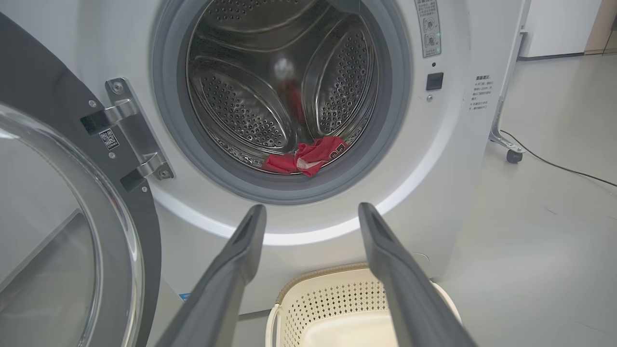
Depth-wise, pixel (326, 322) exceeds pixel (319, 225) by 7 centimetres.
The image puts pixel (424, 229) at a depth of 42 centimetres.
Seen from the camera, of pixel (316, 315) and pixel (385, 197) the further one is pixel (316, 315).
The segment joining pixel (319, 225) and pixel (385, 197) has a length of 12 centimetres.
